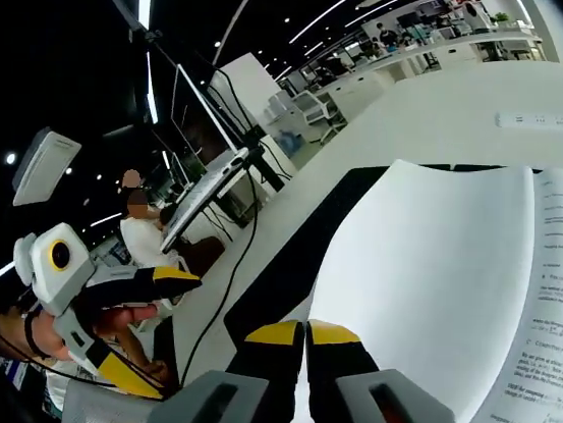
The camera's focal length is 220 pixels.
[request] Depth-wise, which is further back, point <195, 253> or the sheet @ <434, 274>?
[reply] point <195, 253>
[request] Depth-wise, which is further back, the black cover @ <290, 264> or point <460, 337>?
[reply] black cover @ <290, 264>
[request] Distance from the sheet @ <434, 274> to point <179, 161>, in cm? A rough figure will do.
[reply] 136
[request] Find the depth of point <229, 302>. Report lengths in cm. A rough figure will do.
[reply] 29
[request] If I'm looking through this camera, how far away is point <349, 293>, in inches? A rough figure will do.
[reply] 7
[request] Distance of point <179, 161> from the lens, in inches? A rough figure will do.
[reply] 47
